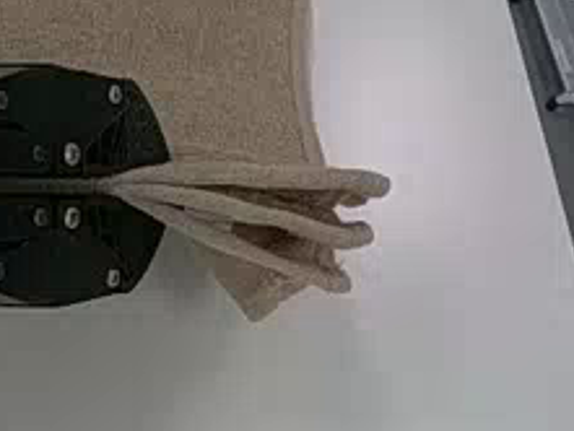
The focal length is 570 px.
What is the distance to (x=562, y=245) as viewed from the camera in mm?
351

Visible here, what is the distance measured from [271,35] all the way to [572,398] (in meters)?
0.266

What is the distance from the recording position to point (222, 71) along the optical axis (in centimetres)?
29.8

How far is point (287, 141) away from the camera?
0.961 feet

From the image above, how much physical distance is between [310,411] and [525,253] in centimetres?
17.3

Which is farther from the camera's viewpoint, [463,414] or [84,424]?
[463,414]

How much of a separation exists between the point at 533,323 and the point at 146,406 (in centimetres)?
21.4

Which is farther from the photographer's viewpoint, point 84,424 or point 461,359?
point 461,359

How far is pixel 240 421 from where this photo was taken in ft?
0.784

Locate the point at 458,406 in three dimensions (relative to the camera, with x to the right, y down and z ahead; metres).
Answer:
(0.085, 0.095, 0.276)

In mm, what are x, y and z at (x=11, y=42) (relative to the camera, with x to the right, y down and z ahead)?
(-123, -78, 266)

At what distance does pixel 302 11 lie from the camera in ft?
1.087

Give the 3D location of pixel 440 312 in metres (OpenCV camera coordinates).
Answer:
(0.082, 0.052, 0.296)

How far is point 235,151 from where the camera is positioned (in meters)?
0.280

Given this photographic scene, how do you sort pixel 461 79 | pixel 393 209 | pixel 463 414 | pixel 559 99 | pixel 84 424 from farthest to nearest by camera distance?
pixel 559 99 → pixel 461 79 → pixel 393 209 → pixel 463 414 → pixel 84 424

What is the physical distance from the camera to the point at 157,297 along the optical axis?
0.247m

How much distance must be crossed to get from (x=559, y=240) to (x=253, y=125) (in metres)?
0.214

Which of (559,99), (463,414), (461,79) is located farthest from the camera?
(559,99)

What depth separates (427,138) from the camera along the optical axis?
346 millimetres

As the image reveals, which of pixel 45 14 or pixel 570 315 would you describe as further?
pixel 570 315

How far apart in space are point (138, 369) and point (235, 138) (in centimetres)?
11.5

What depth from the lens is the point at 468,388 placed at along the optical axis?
28.3 centimetres

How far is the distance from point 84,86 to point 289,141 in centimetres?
13.4
